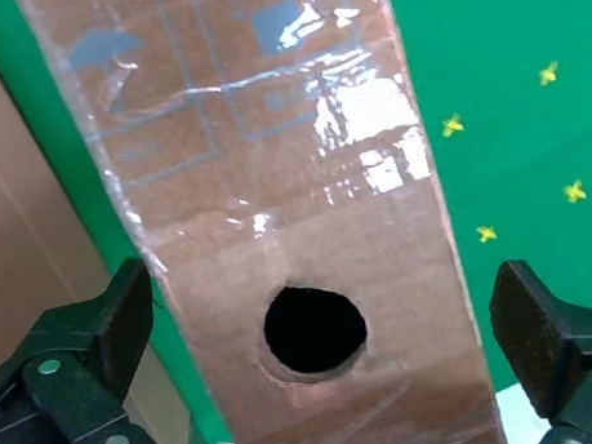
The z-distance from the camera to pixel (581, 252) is 15.0 inches.
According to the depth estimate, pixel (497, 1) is 12.4 inches from the camera.
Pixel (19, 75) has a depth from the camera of 11.1 inches.
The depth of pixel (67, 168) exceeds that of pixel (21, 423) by 7.9 inches.
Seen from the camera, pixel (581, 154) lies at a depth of 14.0 inches.
